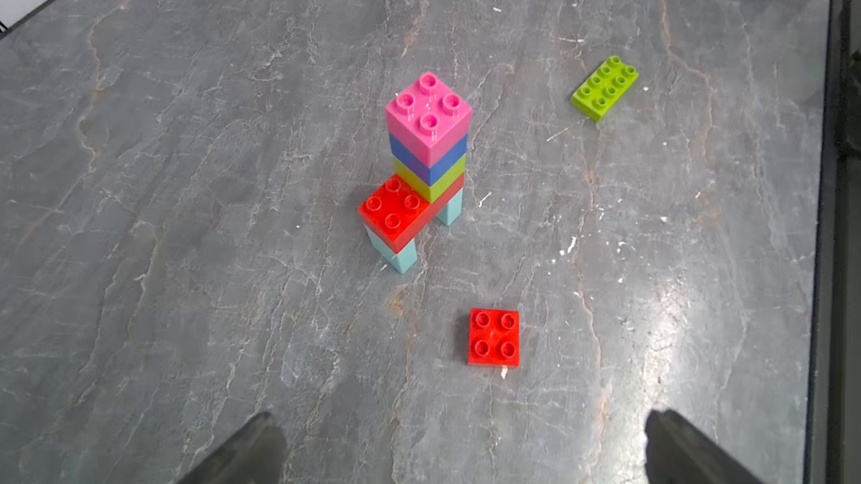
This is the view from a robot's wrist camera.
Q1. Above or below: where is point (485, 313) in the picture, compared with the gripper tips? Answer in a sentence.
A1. Point (485, 313) appears above the gripper tips in the picture.

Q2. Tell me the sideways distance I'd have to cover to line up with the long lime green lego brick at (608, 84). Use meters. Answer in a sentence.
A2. The left/right gap between the gripper fingers and the long lime green lego brick at (608, 84) measures 0.131 meters right.

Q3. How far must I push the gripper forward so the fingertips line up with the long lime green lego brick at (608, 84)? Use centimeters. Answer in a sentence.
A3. The along-axis distance from the fingertips to the long lime green lego brick at (608, 84) works out to 29.7 centimeters.

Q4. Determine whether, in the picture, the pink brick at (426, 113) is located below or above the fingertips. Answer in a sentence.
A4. The pink brick at (426, 113) appears above the fingertips in the picture.

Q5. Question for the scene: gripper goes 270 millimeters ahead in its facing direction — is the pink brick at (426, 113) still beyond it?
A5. no

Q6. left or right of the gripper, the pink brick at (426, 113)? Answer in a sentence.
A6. The side of the gripper that the pink brick at (426, 113) is on is the left.

